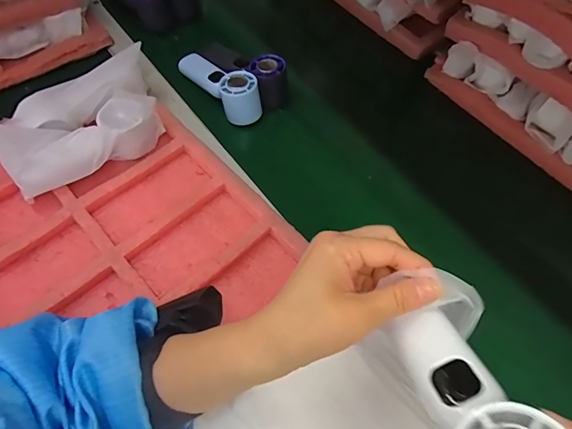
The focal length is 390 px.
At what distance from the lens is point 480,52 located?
55.2cm

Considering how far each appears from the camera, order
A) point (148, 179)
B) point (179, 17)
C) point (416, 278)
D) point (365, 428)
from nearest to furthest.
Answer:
1. point (416, 278)
2. point (365, 428)
3. point (148, 179)
4. point (179, 17)

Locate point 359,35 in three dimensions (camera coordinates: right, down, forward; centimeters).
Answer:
(14.6, -35.6, 75.9)

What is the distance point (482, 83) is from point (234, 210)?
419 millimetres

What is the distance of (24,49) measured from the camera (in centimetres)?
60.2

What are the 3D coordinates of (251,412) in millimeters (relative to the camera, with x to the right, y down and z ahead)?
(-30, 175, 356)

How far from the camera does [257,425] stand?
0.352 metres

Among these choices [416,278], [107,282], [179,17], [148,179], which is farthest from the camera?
[179,17]

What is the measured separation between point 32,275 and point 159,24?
17.93 inches

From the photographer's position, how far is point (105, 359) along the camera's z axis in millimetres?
280

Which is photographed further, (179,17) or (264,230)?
(179,17)

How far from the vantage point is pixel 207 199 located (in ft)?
1.577

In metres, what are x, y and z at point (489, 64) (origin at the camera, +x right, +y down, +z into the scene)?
(0.296, -0.218, 0.553)

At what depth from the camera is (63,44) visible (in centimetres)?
60.0

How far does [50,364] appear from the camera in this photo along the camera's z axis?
29.7 cm

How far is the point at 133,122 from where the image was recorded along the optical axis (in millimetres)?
477

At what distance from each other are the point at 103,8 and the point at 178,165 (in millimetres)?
411

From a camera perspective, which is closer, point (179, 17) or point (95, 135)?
point (95, 135)

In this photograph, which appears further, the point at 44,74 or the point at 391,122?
the point at 391,122

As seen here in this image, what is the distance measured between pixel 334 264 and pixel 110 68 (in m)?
0.425

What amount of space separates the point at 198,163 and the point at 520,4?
0.453m

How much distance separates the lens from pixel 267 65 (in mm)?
568

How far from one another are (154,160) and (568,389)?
552 millimetres
